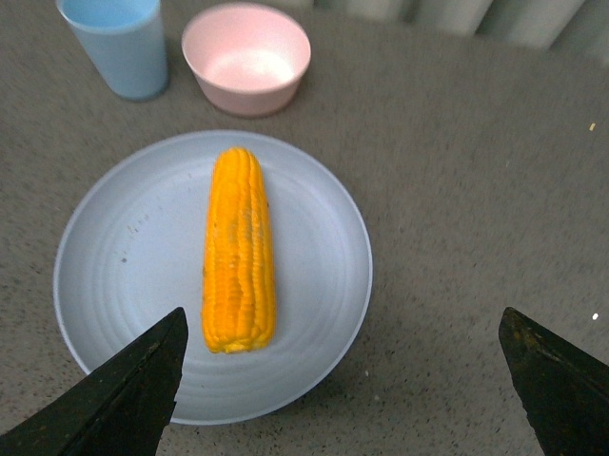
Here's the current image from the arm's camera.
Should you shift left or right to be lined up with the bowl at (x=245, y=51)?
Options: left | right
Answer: left
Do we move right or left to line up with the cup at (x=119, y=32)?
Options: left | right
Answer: left
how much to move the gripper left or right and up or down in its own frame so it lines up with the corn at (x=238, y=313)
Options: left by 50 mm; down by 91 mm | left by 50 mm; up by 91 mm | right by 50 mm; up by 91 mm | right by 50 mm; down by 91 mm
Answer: left by 50 mm; down by 91 mm
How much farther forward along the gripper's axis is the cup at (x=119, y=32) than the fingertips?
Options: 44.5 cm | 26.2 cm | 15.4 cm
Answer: 26.2 cm
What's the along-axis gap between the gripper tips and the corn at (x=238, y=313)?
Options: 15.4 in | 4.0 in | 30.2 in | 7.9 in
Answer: 4.0 in
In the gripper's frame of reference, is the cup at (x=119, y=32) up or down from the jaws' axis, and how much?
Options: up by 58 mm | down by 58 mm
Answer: up by 58 mm
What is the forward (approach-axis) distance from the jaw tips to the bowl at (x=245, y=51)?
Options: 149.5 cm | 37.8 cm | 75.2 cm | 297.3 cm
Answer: 37.8 cm
